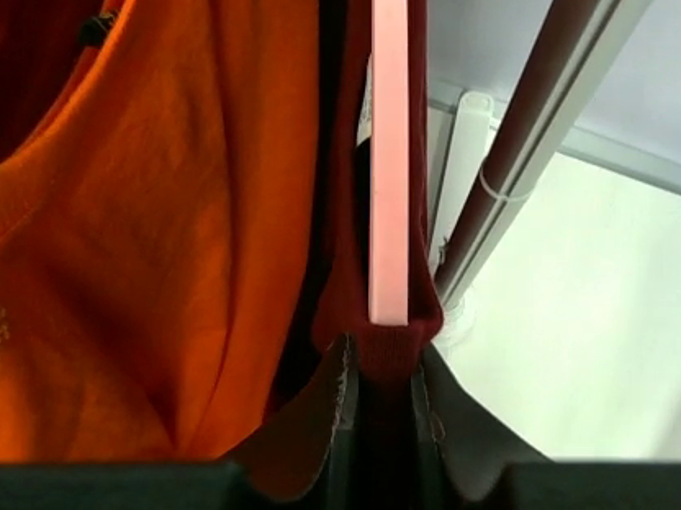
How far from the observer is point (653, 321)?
49.9cm

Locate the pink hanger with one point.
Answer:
[388, 108]

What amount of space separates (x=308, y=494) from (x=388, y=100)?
0.082m

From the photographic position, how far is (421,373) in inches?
4.46

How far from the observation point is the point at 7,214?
170 millimetres

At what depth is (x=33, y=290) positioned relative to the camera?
0.191 meters

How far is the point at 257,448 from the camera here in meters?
0.083

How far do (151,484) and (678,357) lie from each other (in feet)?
1.771

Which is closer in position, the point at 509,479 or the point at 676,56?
the point at 509,479

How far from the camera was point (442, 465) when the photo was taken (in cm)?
7.2

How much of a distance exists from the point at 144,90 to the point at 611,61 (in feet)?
0.512

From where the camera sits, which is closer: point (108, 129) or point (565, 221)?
point (108, 129)

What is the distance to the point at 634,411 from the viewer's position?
47.7 centimetres

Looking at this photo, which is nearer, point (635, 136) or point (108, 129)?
point (108, 129)

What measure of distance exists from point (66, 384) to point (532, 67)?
177 mm

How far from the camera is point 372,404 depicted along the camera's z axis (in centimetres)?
11.4

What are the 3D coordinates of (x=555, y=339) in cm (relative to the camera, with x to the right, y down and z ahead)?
(16.9, 6.6, 49.2)

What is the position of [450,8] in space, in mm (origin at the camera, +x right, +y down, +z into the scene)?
(83, -184, 475)
